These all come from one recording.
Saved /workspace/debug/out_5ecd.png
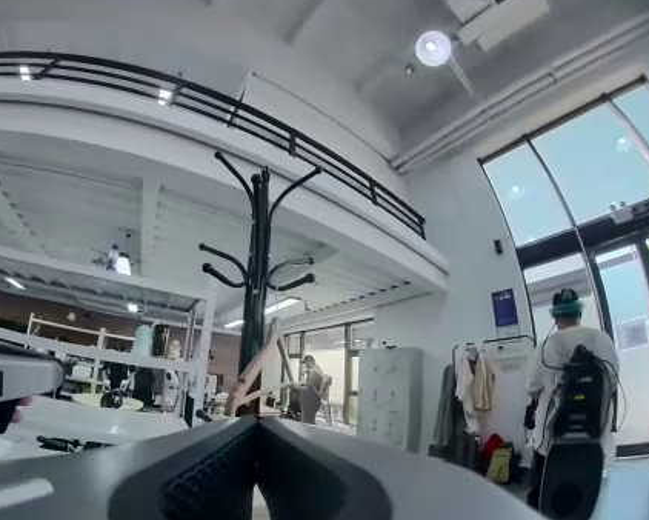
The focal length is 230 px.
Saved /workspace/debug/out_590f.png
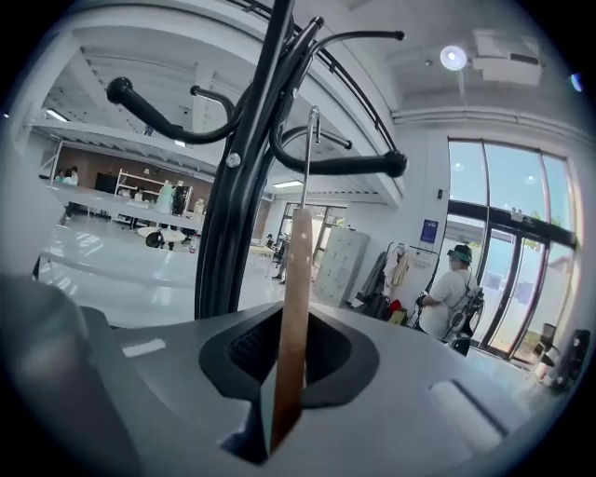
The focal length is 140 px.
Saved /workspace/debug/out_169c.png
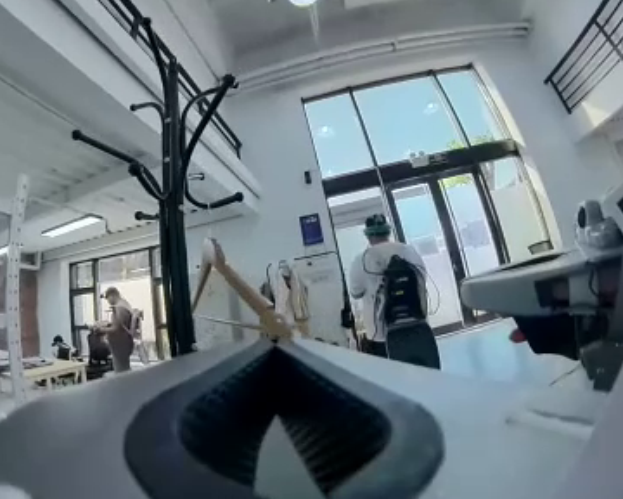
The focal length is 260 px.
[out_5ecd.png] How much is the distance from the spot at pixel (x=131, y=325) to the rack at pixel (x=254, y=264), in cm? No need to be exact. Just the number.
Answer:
592
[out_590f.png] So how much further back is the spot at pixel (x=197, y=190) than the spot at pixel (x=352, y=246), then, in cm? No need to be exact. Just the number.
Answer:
150
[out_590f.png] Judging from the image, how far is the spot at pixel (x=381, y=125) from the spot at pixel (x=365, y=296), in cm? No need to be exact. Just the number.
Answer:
348
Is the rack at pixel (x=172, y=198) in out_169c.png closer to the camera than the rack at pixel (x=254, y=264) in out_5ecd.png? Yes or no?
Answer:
Yes.
